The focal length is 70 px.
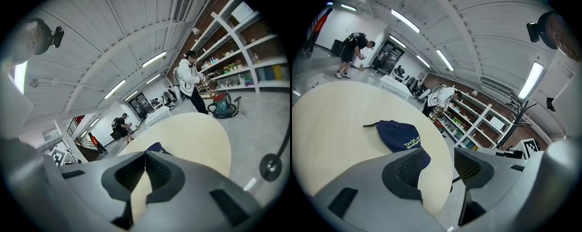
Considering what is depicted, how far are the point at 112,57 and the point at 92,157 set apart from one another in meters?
5.56

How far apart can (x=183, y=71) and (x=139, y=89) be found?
13.934 feet

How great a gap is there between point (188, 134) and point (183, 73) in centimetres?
126.1

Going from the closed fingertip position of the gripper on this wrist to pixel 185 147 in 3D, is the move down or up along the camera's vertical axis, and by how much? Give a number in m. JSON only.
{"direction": "down", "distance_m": 0.100}

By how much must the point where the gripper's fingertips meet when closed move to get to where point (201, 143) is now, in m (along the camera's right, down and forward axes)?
(0.262, 0.068, 0.147)

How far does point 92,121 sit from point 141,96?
445.2 cm

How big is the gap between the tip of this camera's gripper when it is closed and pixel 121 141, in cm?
465.3

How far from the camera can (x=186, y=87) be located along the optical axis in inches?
48.01

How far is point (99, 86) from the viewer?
7.922 ft

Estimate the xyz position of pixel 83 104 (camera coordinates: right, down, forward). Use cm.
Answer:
(-291.7, -61.9, 252.8)

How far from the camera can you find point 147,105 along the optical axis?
16.557 feet

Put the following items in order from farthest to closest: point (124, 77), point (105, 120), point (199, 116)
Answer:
1. point (105, 120)
2. point (124, 77)
3. point (199, 116)

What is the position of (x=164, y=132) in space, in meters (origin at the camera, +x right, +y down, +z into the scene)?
(0.165, 0.139, 0.600)

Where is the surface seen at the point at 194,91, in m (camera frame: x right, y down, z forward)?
(1.013, -0.549, 1.202)

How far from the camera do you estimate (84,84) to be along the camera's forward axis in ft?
5.05

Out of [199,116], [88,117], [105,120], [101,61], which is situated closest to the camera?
[199,116]

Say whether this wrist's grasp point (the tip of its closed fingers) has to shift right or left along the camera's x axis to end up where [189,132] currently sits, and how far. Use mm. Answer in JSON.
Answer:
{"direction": "right", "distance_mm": 278}

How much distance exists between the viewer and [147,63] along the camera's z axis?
242.6 cm

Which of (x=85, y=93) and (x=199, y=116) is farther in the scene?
(x=85, y=93)

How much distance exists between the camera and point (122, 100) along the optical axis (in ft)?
17.09

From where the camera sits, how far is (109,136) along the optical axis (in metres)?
5.00

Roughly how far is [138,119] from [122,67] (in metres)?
3.73

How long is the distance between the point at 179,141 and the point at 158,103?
366.7 cm

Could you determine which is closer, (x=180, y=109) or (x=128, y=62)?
(x=128, y=62)

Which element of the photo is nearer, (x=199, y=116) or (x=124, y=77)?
(x=199, y=116)

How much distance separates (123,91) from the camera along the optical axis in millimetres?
4483

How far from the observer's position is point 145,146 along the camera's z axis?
23.15 inches
